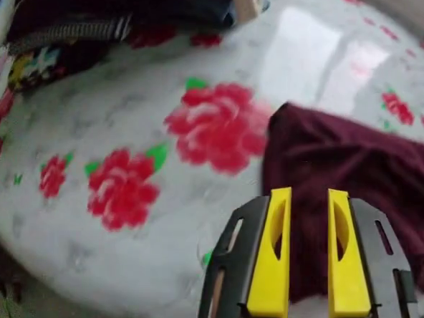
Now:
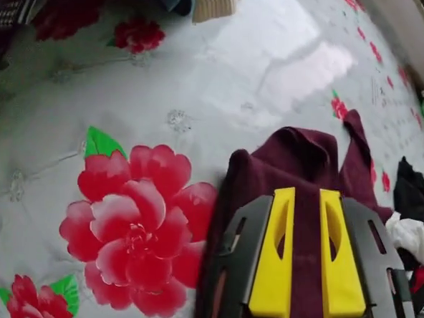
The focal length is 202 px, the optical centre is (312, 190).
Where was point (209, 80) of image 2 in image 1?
[257, 56]
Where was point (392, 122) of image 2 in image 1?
[422, 83]
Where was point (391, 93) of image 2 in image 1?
[414, 61]
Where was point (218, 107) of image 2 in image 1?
[266, 67]
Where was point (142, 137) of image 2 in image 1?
[222, 81]
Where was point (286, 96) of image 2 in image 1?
[312, 61]
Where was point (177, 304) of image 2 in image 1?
[241, 168]
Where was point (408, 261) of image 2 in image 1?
out of view
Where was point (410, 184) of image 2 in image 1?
out of view
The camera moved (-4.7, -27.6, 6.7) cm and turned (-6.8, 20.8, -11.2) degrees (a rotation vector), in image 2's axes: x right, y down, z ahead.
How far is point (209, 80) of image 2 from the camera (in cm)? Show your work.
Same point in image 1: (257, 56)
Lens distortion: too large to triangulate
Depth: about 29.4 cm
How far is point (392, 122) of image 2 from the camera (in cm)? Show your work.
Same point in image 1: (422, 83)
Lens distortion: too large to triangulate
Depth: about 99.0 cm
